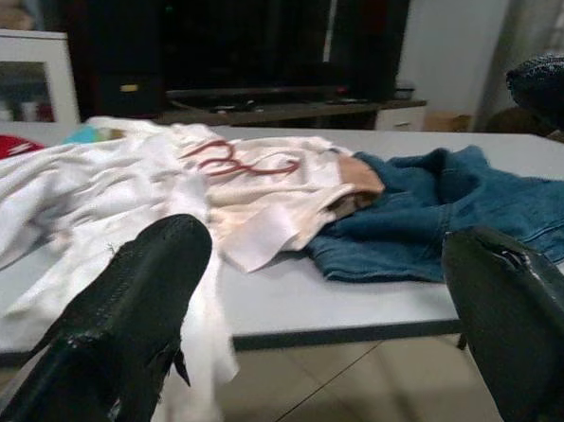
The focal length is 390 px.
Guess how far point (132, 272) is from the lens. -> I'd say 7.1 centimeters.
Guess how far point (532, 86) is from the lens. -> I'd say 16.2 centimeters.
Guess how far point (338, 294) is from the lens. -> I'd say 32.1 centimeters.
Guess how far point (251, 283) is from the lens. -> I'd say 33.1 centimeters.
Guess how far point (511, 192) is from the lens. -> I'd say 44.3 centimeters.
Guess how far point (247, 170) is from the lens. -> I'd say 52.0 centimeters.
